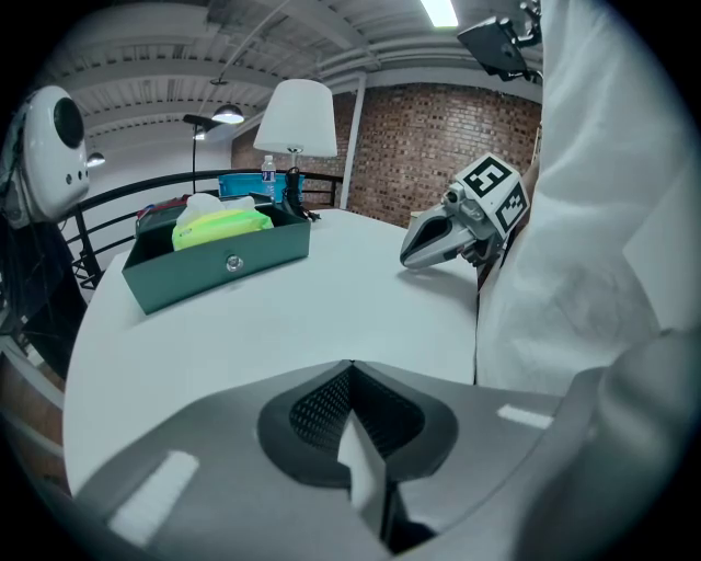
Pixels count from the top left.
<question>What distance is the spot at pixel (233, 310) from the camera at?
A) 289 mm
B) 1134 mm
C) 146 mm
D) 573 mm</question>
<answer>C)</answer>
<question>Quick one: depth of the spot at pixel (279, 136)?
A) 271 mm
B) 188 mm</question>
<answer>A)</answer>
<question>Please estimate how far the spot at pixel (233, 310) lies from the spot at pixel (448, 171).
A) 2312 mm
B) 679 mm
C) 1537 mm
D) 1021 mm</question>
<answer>A)</answer>
